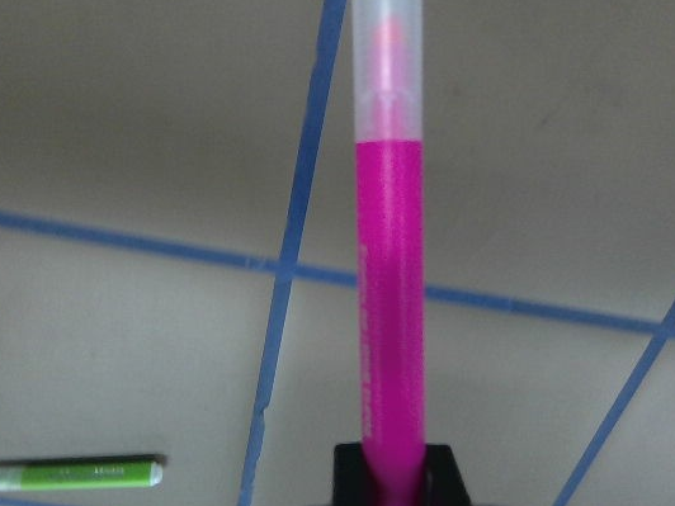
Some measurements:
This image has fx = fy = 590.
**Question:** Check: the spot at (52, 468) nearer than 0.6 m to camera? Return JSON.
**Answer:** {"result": true}

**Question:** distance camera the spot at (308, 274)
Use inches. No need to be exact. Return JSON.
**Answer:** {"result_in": 13}

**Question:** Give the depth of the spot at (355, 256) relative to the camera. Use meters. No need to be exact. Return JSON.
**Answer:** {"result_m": 0.34}

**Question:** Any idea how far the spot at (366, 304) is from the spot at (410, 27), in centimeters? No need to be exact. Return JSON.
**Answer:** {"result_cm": 6}

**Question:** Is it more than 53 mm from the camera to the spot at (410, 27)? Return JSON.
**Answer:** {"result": true}

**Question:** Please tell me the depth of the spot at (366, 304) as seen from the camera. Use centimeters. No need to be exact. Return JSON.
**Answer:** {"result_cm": 14}

